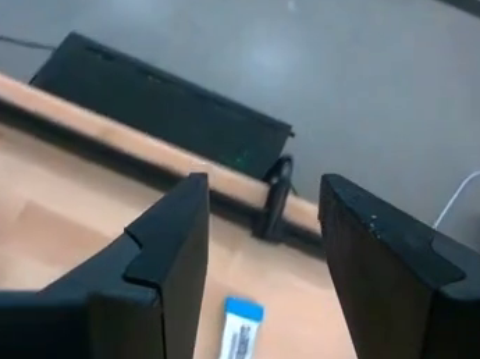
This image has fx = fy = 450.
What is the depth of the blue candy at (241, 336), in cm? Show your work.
Physical size ≈ 2.9 cm
Opposite edges: (221, 334), (255, 339)
Size in the image = sqrt((255 - 221)^2 + (339 - 334)^2) = 34 px
Distance = focal length * physical size / size in the image = 450 * 2.9 / 34 = 38.4 cm
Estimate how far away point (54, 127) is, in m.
0.41
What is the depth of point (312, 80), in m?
1.39
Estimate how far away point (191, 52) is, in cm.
139.1
